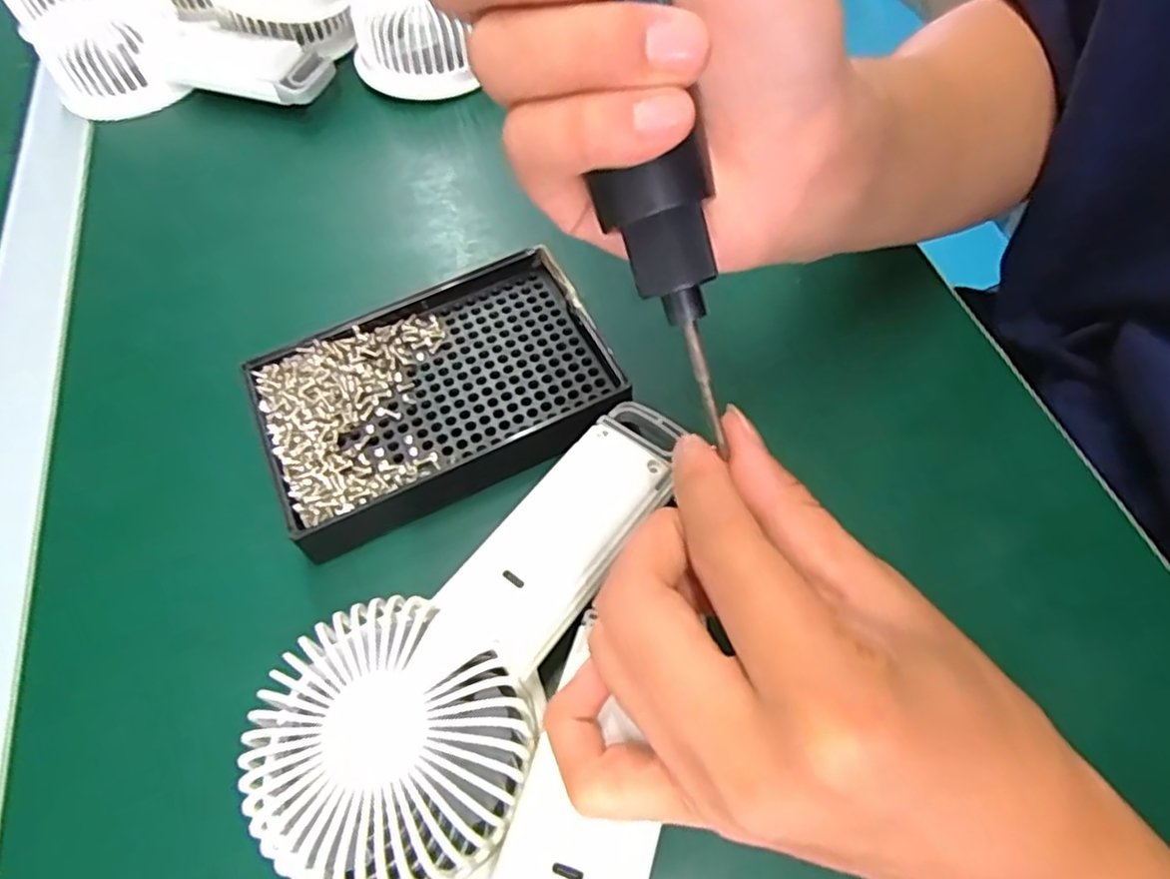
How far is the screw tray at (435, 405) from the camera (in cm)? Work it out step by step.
Endpoints: (270, 474), (595, 326)
Actual span ≈ 14.6 cm
Span in pixels = √((595 - 270)² + (474 - 326)²) = 357 px
Focal length ≈ 690 px
Depth = focal length × actual span / span in pixels = 690 × 14.6 / 357 = 28.2 cm
